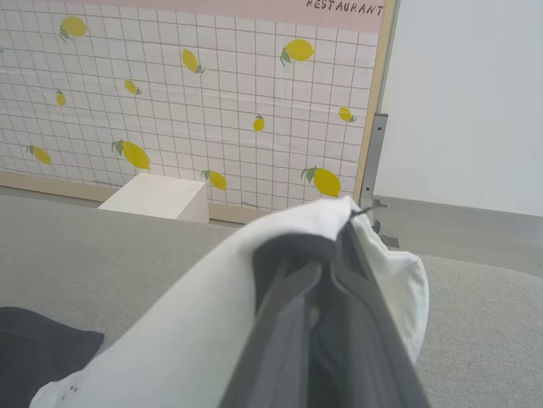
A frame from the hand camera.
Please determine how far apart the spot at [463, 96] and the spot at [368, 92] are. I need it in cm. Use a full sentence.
The spot at [463, 96] and the spot at [368, 92] are 30.9 centimetres apart.
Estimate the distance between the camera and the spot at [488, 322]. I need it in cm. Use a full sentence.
The distance between the lens and the spot at [488, 322] is 40.5 centimetres.
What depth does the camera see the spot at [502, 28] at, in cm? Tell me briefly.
The camera depth at the spot at [502, 28] is 77.6 centimetres.
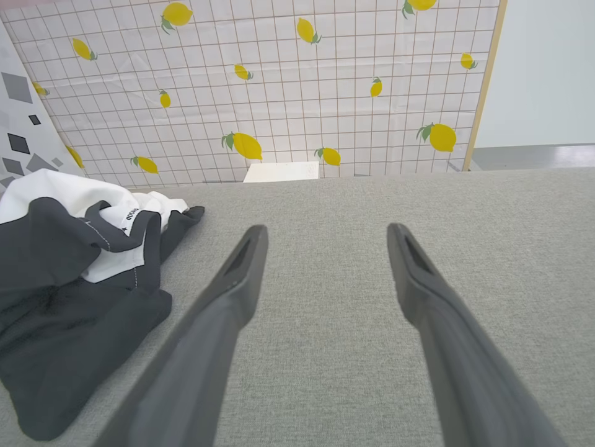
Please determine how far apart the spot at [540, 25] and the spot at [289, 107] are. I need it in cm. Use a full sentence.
The spot at [540, 25] and the spot at [289, 107] are 73.6 centimetres apart.
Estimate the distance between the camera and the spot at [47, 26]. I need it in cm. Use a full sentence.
The distance between the lens and the spot at [47, 26] is 73.1 centimetres.
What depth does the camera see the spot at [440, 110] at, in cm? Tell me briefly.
The camera depth at the spot at [440, 110] is 78.3 centimetres.
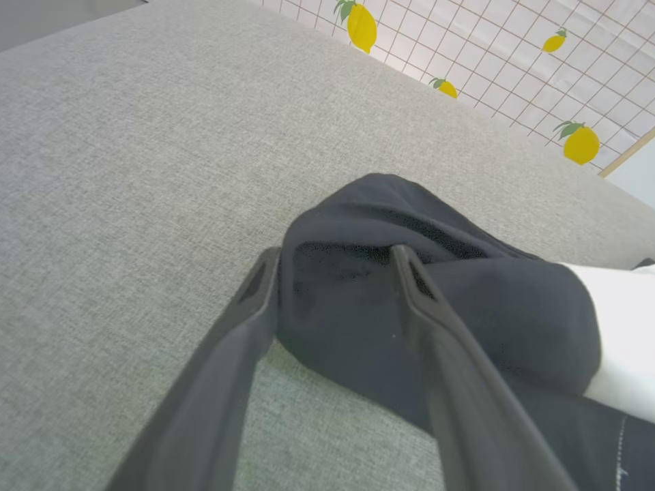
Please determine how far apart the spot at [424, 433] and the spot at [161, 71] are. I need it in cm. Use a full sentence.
The spot at [424, 433] and the spot at [161, 71] are 26.9 centimetres apart.
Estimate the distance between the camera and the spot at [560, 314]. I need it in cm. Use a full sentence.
The distance between the lens and the spot at [560, 314] is 14.4 centimetres.
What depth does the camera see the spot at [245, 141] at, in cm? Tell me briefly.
The camera depth at the spot at [245, 141] is 20.9 centimetres.
